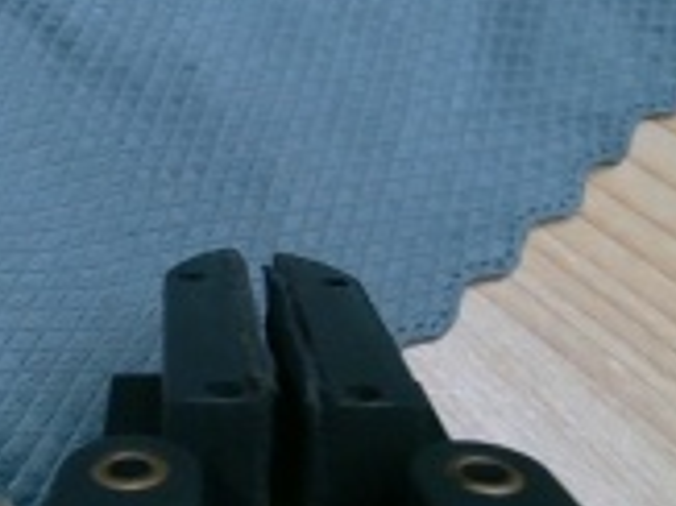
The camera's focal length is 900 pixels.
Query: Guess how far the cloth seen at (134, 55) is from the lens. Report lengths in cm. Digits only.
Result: 13.0
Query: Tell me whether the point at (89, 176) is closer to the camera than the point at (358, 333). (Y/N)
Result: N.
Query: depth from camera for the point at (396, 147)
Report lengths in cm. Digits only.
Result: 13.4
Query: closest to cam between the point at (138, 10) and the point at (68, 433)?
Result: point at (68, 433)
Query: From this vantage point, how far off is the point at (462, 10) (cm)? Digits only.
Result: 14.7
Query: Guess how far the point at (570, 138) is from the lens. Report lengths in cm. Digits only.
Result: 14.1
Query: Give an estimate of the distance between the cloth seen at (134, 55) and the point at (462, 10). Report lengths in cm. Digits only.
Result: 5.2
